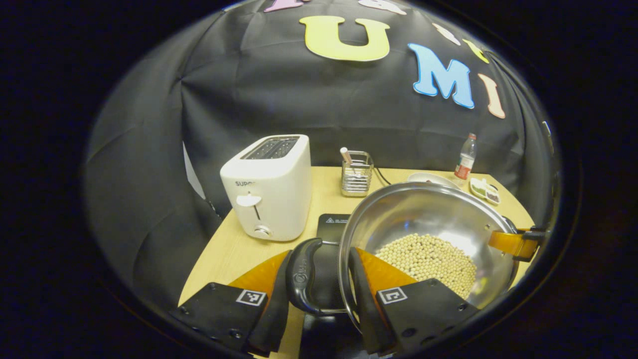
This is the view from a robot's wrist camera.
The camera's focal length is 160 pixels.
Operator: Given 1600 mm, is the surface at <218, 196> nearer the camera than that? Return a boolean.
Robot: True
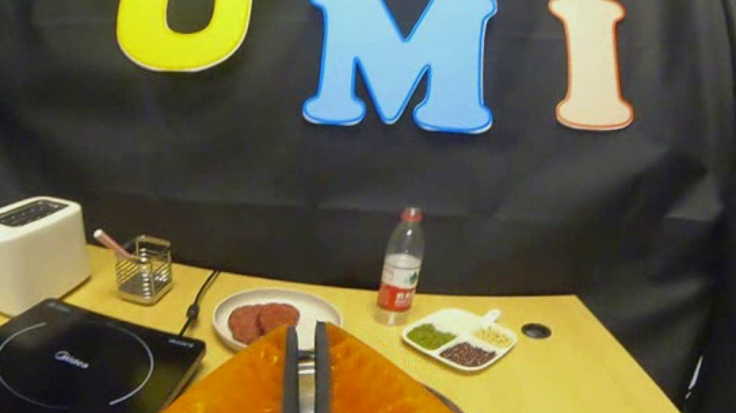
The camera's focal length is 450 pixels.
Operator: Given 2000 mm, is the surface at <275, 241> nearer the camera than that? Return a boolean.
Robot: True
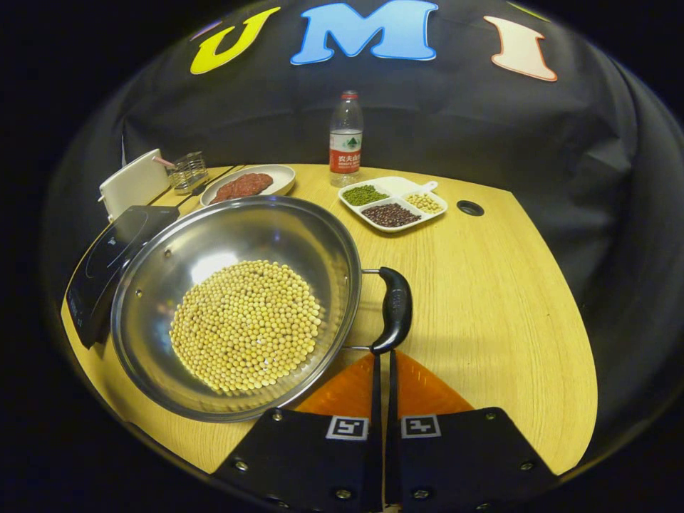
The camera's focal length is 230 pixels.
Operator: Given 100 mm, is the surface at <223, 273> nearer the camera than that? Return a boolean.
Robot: False
